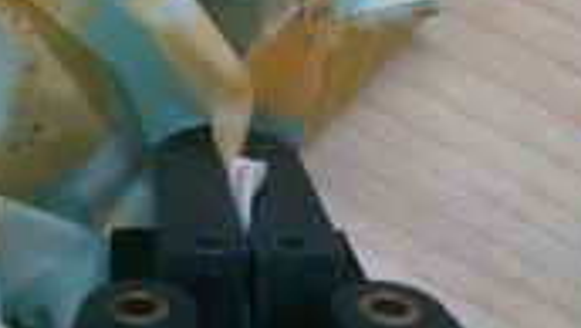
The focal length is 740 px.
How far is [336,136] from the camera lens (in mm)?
125

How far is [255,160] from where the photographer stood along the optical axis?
0.094 meters

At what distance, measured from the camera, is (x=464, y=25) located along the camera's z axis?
136 millimetres

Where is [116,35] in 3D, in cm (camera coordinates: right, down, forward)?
(-2.1, -1.5, 8.6)

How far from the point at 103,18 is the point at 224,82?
0.054ft

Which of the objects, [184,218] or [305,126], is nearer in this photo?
[184,218]

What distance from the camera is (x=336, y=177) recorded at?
0.123 m

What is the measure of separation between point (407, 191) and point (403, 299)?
2.05 inches

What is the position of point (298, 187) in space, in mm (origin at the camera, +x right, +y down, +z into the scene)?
(1, 3, 88)

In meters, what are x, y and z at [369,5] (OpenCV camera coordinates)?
(0.010, -0.021, 0.101)

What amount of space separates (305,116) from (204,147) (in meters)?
0.015

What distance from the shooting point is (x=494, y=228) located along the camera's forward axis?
0.410 ft

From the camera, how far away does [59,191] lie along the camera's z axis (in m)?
0.094

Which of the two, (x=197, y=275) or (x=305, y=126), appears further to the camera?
(x=305, y=126)

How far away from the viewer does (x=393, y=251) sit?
0.121 meters

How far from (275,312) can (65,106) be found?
0.127 feet

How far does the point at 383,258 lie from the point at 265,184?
38 millimetres

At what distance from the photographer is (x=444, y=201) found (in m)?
0.125

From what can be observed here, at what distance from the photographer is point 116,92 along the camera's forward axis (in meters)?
0.092
